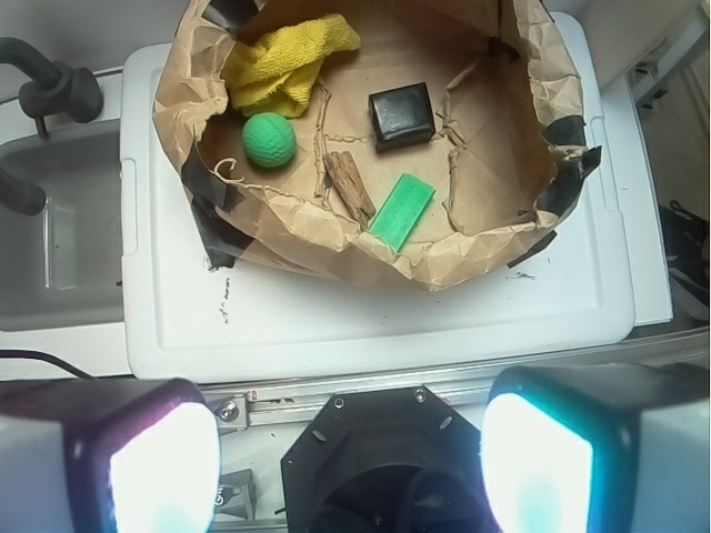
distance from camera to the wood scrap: 0.280m
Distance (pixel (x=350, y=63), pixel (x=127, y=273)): 0.254m
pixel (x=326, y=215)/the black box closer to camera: pixel (x=326, y=215)
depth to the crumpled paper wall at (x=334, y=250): 0.188m
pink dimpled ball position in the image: pink dimpled ball not found
